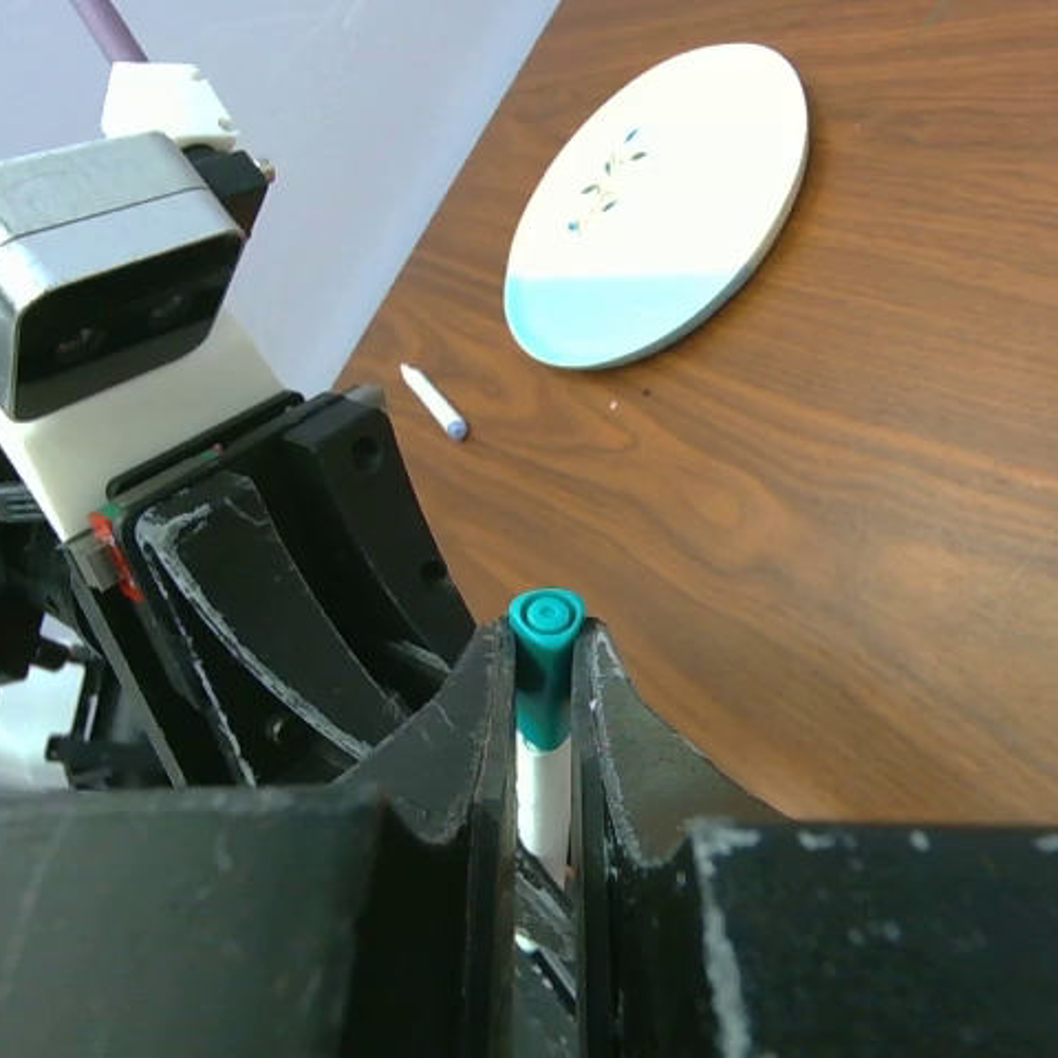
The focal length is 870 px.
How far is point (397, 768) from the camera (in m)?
0.085
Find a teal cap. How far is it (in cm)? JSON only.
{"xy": [547, 616], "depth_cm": 13.8}
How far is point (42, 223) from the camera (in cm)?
12.9
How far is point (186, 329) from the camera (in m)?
0.164
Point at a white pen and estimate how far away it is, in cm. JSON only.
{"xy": [419, 384], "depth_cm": 59.8}
